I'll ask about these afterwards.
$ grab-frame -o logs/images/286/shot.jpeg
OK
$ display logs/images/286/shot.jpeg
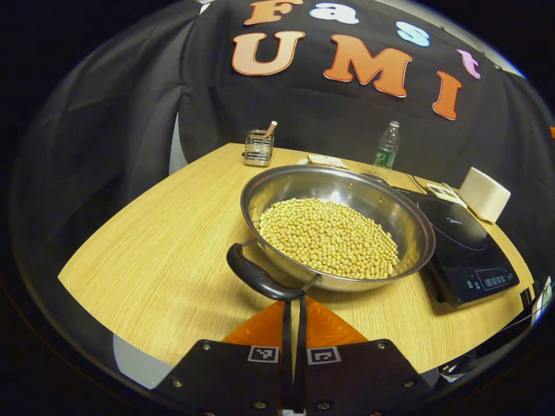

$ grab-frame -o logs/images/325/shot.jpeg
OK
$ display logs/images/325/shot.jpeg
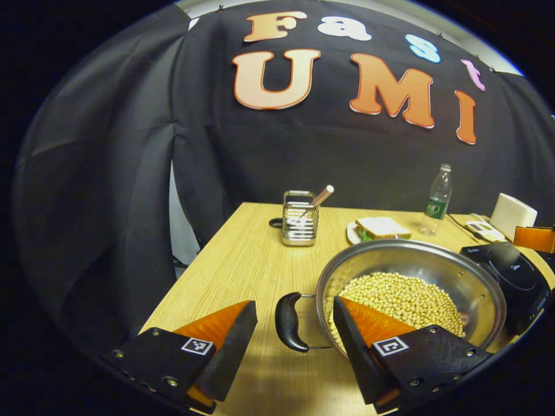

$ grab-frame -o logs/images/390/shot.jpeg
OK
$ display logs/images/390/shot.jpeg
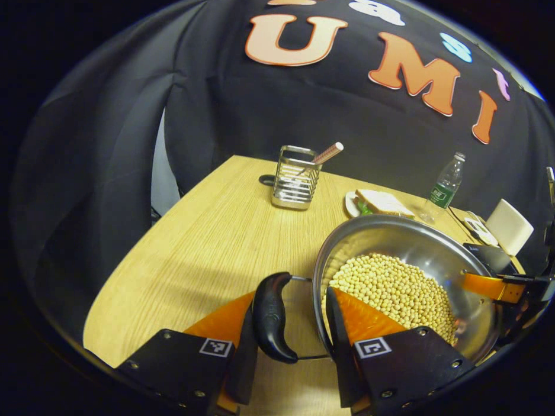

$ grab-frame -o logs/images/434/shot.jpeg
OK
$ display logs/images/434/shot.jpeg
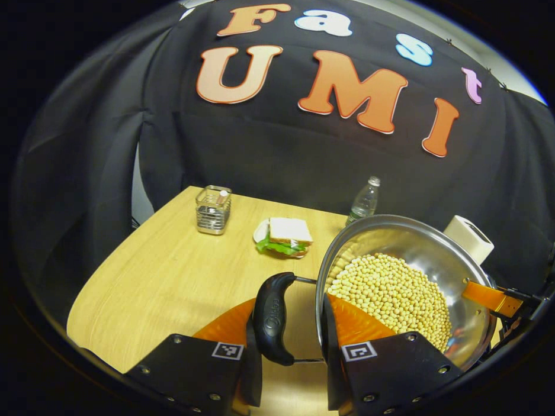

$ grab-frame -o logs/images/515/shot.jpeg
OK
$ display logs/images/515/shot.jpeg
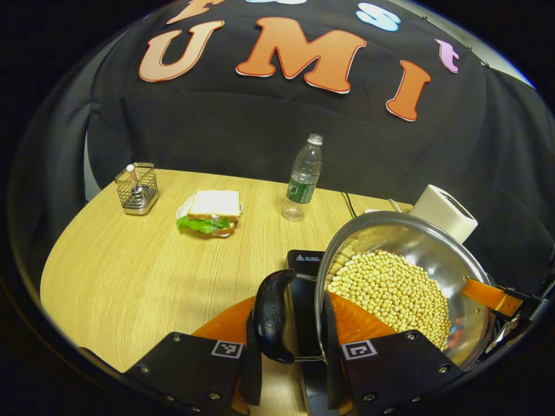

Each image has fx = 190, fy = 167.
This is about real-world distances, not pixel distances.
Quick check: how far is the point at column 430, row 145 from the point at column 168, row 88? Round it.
roughly 1.00 metres
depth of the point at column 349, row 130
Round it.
roughly 0.54 metres
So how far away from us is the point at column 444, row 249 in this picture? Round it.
roughly 0.19 metres
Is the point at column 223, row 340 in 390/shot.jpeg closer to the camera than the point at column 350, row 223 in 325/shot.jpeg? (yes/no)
yes
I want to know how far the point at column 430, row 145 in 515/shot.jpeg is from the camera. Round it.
roughly 0.54 metres
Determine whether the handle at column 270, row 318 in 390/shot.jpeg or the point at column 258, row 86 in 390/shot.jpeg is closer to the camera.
the handle at column 270, row 318 in 390/shot.jpeg
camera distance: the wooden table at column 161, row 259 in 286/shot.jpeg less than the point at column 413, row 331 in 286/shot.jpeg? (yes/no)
no
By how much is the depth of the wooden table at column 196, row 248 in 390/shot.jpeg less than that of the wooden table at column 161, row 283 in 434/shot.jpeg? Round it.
0.08 metres
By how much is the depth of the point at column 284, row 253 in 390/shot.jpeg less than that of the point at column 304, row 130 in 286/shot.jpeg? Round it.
0.51 metres
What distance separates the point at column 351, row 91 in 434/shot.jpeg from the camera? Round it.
roughly 0.48 metres
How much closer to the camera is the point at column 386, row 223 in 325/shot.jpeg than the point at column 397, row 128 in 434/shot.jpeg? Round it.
0.13 metres
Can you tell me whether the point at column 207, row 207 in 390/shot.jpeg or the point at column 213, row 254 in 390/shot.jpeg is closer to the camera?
the point at column 213, row 254 in 390/shot.jpeg
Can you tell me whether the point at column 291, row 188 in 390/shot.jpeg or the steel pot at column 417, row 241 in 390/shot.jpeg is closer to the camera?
the steel pot at column 417, row 241 in 390/shot.jpeg
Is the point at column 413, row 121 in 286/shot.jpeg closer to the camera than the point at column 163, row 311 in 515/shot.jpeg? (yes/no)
no
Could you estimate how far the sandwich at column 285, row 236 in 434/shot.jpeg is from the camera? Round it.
roughly 0.44 metres
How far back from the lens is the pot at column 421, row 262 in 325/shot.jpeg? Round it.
roughly 0.23 metres
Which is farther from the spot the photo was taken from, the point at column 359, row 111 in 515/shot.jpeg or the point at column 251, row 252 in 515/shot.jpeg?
the point at column 359, row 111 in 515/shot.jpeg
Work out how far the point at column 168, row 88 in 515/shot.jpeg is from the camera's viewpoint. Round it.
roughly 0.42 metres
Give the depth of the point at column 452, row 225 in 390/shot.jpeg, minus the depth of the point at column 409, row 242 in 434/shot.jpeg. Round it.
0.17 metres
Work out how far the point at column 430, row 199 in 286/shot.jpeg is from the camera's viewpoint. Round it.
roughly 0.36 metres
